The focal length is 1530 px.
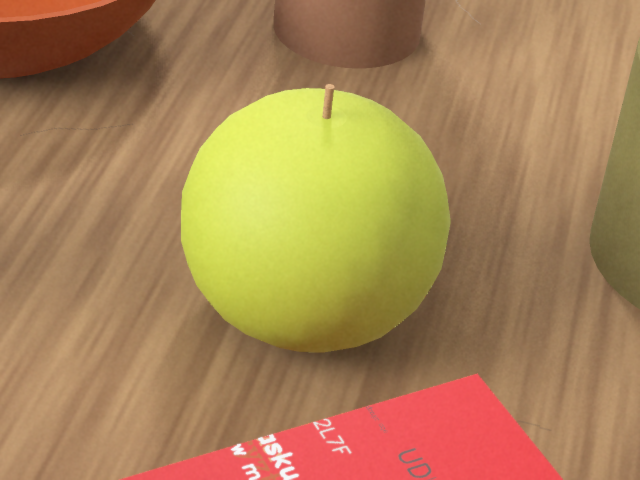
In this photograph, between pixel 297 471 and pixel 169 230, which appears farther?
pixel 169 230

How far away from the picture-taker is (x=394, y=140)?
1.435ft

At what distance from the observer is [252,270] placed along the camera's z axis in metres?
0.426

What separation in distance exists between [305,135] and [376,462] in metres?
0.111

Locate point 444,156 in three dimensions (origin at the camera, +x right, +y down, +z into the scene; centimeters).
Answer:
(4.5, -3.0, 55.8)

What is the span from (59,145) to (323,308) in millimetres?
155

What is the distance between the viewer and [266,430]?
440mm

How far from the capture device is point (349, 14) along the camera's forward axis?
1.918 ft

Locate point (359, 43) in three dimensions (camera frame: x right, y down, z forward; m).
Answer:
(0.015, -0.076, 0.593)

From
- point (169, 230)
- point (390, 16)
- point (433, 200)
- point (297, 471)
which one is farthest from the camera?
point (390, 16)

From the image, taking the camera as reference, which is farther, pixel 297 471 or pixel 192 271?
pixel 192 271

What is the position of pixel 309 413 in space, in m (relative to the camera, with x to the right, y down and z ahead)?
(-0.003, 0.051, 0.447)

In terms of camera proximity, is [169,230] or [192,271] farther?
[169,230]

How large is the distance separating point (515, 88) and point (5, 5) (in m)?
0.203

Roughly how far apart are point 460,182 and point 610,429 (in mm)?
125

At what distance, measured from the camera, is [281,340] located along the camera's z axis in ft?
1.453

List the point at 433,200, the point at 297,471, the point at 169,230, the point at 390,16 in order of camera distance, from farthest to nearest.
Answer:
the point at 390,16 → the point at 169,230 → the point at 433,200 → the point at 297,471

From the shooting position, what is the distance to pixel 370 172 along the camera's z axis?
426 mm

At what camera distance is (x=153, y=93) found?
1.879ft

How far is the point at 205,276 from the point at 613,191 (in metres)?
0.143

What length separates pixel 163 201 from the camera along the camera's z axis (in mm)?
521

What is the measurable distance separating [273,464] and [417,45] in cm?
30.0

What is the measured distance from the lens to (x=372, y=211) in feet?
1.387
